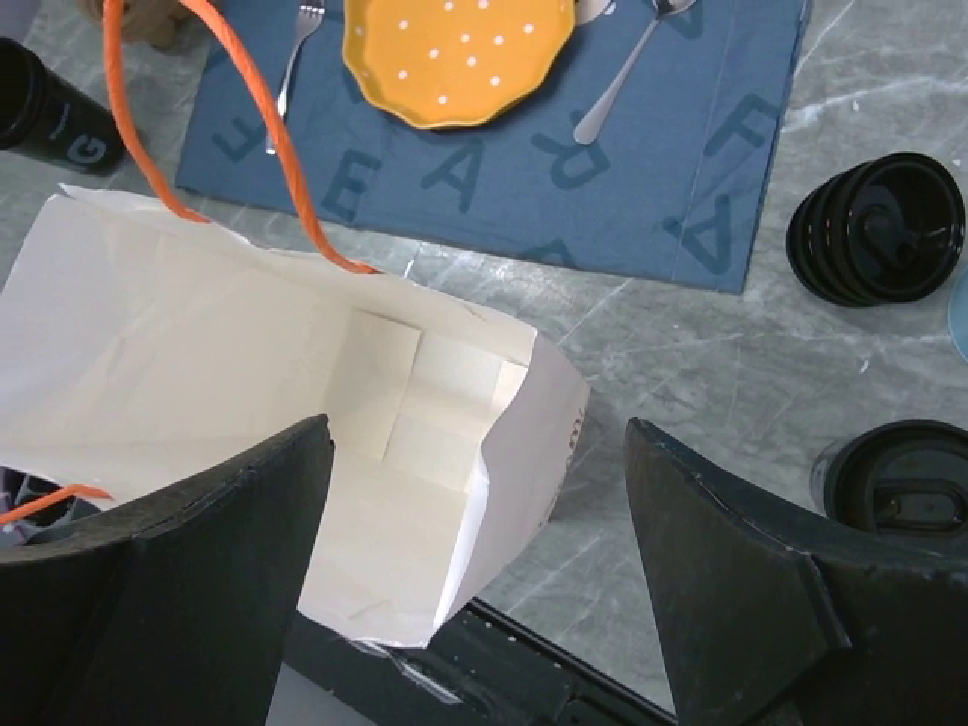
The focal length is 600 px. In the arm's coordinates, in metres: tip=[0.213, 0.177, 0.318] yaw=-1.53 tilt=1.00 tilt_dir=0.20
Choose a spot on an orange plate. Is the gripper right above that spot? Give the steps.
Orange plate: at (439, 64)
Going straight down, the gripper lands at: (523, 431)
Offset right in the image ≈ -0.120 m
Offset up in the image ≈ 0.297 m
Image right, in the arm's axes = (cos(yaw), sin(yaw)) = (cos(-1.53), sin(-1.53)) = (0.041, -0.999)
Image up, in the arm's axes = (-sin(yaw), cos(yaw)) = (0.999, 0.041)
Move = offset right × image right + offset up × image up = -0.120 × (0.041, -0.999) + 0.297 × (0.999, 0.041) = (0.292, 0.132) m
New position = tip + move = (0.213, 0.177) + (0.292, 0.132) = (0.505, 0.309) m
Length of the move = √(0.292² + 0.132²) = 0.320 m
Lined up (within 0.02 m)? 0.320 ≥ 0.02, so no
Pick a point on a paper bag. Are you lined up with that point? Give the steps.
Paper bag: at (167, 341)
Going straight down, the gripper lands at: (523, 431)
Offset right in the image ≈ -0.200 m
Offset up in the image ≈ 0.044 m
Image right, in the arm's axes = (cos(yaw), sin(yaw)) = (cos(-1.53), sin(-1.53)) = (0.041, -0.999)
Image up, in the arm's axes = (-sin(yaw), cos(yaw)) = (0.999, 0.041)
Move = offset right × image right + offset up × image up = -0.200 × (0.041, -0.999) + 0.044 × (0.999, 0.041) = (0.036, 0.202) m
New position = tip + move = (0.213, 0.177) + (0.036, 0.202) = (0.249, 0.379) m
Length of the move = √(0.036² + 0.202²) = 0.205 m
Lined up (within 0.02 m)? 0.205 ≥ 0.02, so no
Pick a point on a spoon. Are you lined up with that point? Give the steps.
Spoon: at (586, 132)
Going straight down, the gripper lands at: (523, 431)
Offset right in the image ≈ -0.002 m
Offset up in the image ≈ 0.228 m
Image right, in the arm's axes = (cos(yaw), sin(yaw)) = (cos(-1.53), sin(-1.53)) = (0.041, -0.999)
Image up, in the arm's axes = (-sin(yaw), cos(yaw)) = (0.999, 0.041)
Move = offset right × image right + offset up × image up = -0.002 × (0.041, -0.999) + 0.228 × (0.999, 0.041) = (0.228, 0.011) m
New position = tip + move = (0.213, 0.177) + (0.228, 0.011) = (0.441, 0.188) m
Length of the move = √(0.228² + 0.011²) = 0.228 m
Lined up (within 0.02 m)? 0.228 ≥ 0.02, so no
